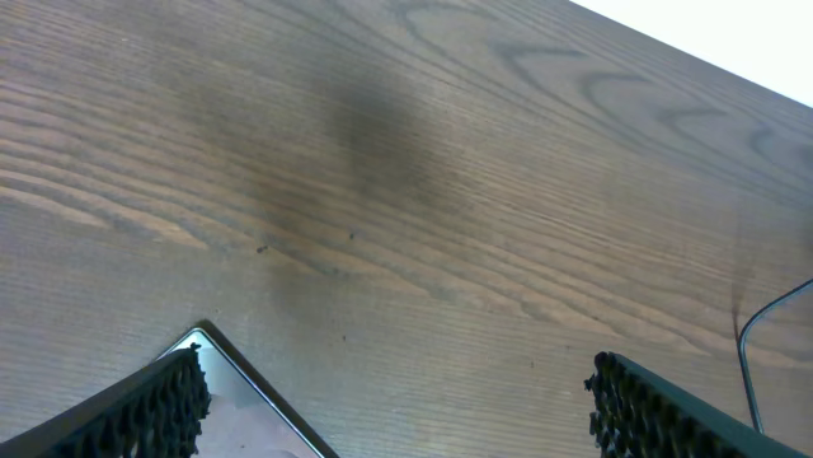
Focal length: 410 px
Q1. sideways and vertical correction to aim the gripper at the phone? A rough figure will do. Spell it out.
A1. ten centimetres left; fifteen centimetres down

